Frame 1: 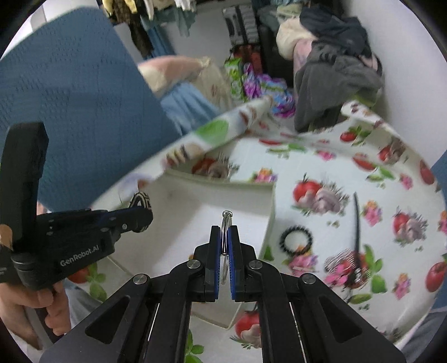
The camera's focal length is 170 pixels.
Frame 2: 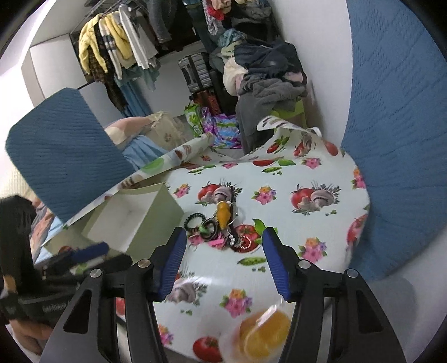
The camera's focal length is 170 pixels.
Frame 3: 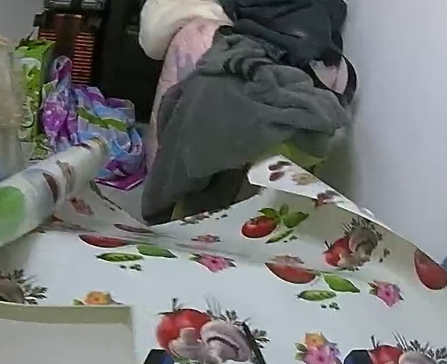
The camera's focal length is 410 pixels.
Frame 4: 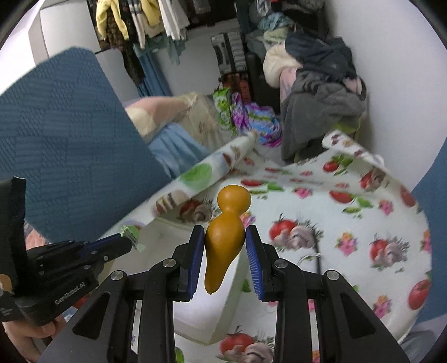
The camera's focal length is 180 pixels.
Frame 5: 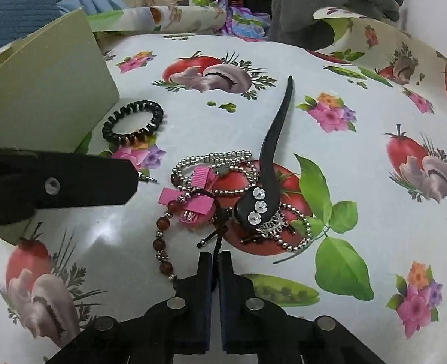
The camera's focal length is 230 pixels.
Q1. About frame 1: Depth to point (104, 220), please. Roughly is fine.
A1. Around 12 centimetres.

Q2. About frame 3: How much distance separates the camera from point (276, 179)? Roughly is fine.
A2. That's 67 centimetres.

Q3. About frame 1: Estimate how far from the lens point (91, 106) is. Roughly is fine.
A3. Maybe 23 centimetres.

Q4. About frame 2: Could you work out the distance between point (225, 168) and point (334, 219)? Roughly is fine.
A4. My estimate is 33 centimetres.

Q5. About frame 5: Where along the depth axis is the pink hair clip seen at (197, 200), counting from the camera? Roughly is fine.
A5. 13 centimetres or so.

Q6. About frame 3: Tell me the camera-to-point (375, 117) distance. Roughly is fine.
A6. Looks like 95 centimetres.

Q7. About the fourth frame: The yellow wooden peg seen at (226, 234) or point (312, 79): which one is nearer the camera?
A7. Pretty sure it's the yellow wooden peg seen at (226, 234).

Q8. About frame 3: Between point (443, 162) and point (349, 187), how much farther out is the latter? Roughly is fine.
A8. My estimate is 32 centimetres.

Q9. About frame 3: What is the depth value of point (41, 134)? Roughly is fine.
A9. Around 135 centimetres.

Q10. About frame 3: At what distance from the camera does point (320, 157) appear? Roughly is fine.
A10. 84 centimetres from the camera.

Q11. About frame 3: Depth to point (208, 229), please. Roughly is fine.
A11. Depth: 80 centimetres.

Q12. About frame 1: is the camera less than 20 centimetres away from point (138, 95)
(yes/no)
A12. no

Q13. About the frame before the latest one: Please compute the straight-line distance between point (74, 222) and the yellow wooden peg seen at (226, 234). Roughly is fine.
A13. That's roughly 33 centimetres.

